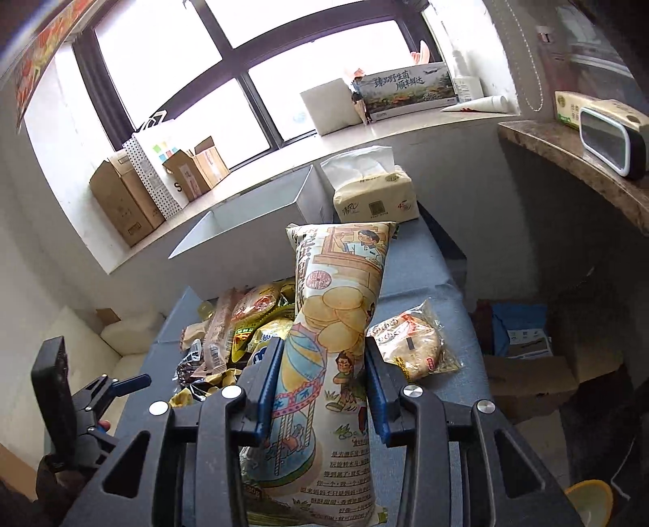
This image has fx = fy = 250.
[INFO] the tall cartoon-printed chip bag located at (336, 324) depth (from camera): 3.9in.
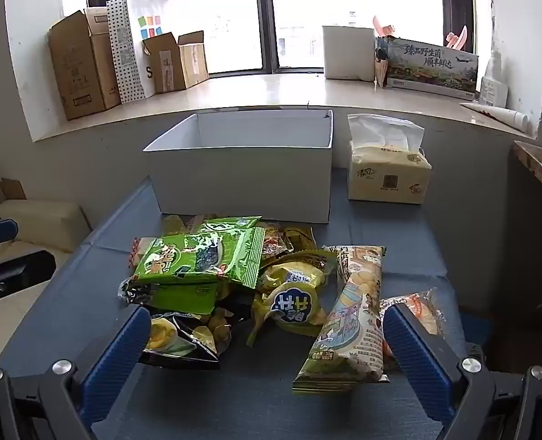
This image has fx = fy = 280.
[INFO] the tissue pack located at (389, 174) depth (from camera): 16.3in.
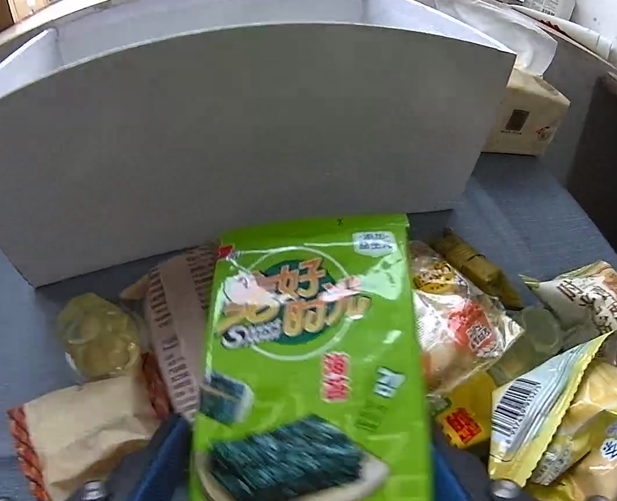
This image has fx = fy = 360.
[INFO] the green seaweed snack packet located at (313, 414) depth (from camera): 3.8in.
